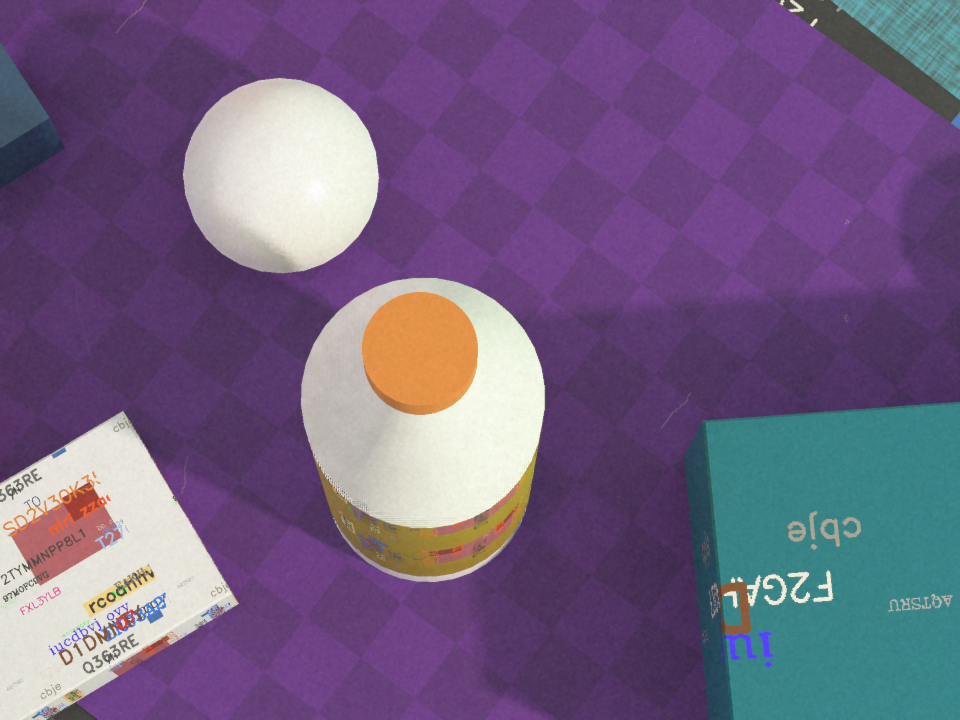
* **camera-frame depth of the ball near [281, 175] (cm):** 85.4
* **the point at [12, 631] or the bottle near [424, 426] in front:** bottle near [424, 426]
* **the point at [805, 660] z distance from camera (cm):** 81.8
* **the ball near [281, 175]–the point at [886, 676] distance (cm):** 24.7
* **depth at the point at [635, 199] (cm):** 91.9
